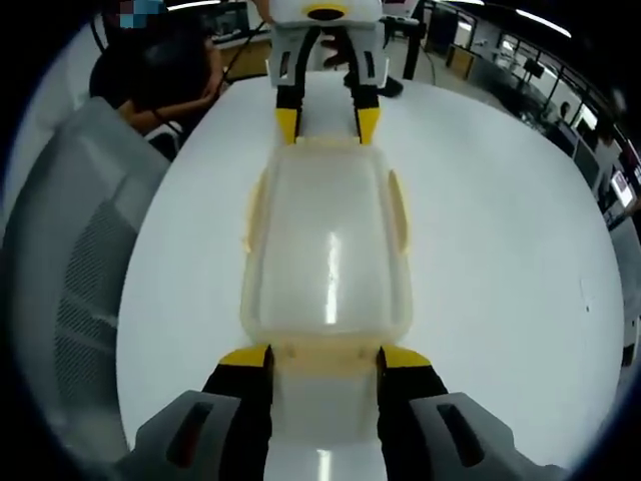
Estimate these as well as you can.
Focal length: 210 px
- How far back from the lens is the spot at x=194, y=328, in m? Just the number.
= 0.127
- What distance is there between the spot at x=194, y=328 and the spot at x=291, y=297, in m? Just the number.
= 0.079
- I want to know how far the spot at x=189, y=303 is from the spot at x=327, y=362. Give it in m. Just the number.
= 0.109
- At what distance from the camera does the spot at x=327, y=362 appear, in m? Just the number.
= 0.113
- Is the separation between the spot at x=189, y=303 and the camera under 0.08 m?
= No.
